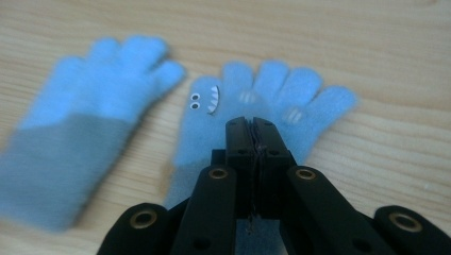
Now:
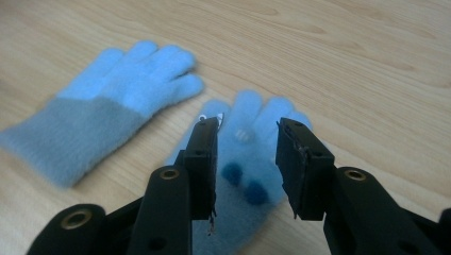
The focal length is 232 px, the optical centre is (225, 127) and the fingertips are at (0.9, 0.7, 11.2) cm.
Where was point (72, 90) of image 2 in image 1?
[35, 117]
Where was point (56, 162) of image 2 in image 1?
[43, 204]
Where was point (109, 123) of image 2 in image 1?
[91, 141]
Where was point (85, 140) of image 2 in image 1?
[69, 169]
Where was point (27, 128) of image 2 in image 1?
out of view
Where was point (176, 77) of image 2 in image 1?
[151, 68]
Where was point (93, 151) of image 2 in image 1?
[83, 178]
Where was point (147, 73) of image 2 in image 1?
[117, 74]
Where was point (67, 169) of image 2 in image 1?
[59, 208]
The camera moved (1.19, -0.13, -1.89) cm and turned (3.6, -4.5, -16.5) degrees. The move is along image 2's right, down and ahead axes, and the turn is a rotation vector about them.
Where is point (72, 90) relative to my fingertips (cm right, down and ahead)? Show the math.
In image 1: (35, 117)
Lens distortion: small
Corrected for the turn = (35, 117) rotated by (-3.6, 4.5, 16.5) degrees = (72, 84)
Disparity in y = 84 - 90 = -6 px, too small to triangulate
Depth by eye: about 16.2 cm
Right of the camera = (x - centre x) * depth / focal length = (72 - 225) * 16.2 / 232 = -10.7 cm
Down from the camera = (y - centre y) * depth / focal length = (90 - 127) * 16.2 / 232 = -2.6 cm
Offset = (right, down, depth) - fingertips = (-10.7, -2.6, 16.2) - (0.9, 0.7, 11.2) = (-11.6, -3.3, 5.0) cm
Would the fingertips close on that exact spot? no
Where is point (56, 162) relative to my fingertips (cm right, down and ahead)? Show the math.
In image 1: (43, 204)
Lens distortion: small
Corrected for the turn = (43, 204) rotated by (-3.6, 4.5, 16.5) degrees = (53, 165)
Disparity in x = 53 - 56 = -3 px, too small to triangulate
Depth by eye: about 12.8 cm
Right of the camera = (x - centre x) * depth / focal length = (56 - 225) * 12.8 / 232 = -9.3 cm
Down from the camera = (y - centre y) * depth / focal length = (162 - 127) * 12.8 / 232 = 1.9 cm
Offset = (right, down, depth) - fingertips = (-9.3, 1.9, 12.8) - (0.9, 0.7, 11.2) = (-10.2, 1.2, 1.6) cm
Would the fingertips close on that exact spot? no
